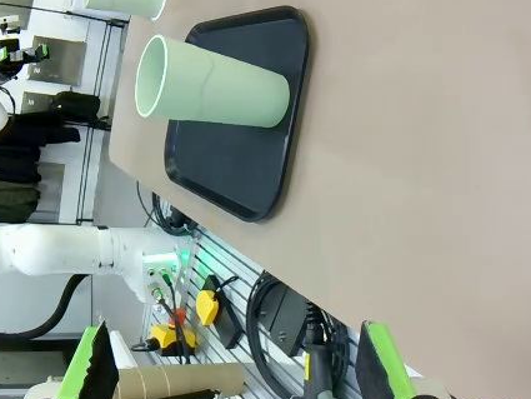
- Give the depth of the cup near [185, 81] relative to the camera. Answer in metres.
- 0.431 metres
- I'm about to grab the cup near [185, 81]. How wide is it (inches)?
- 2.8 inches
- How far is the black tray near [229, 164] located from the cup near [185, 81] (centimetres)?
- 20.4 centimetres
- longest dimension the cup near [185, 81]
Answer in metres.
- 0.174 metres
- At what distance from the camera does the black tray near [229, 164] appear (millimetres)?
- 619 millimetres
